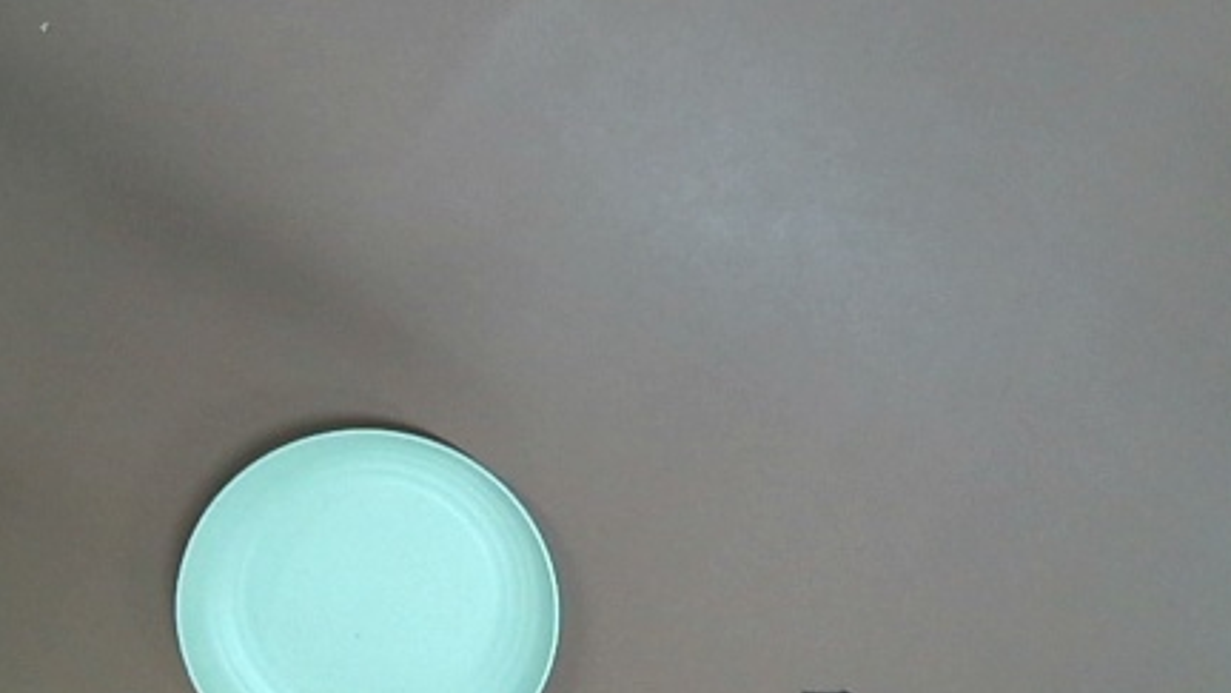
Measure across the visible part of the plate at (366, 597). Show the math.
Physical size ≈ 22.2 cm
Edge pixels: (178, 610), (557, 610)
Size in the image = 557 - 178 = 379 px
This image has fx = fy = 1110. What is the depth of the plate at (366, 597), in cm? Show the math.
Distance from the camera = focal length * physical size / size in the image = 1110 * 22.2 / 379 = 65.0 cm
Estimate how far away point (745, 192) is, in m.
0.636
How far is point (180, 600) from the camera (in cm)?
63.8
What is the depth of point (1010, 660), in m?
0.679
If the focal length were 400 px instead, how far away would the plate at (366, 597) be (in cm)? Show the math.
Distance from the camera = focal length * physical size / size in the image = 400 * 22.2 / 379 = 23.4 cm
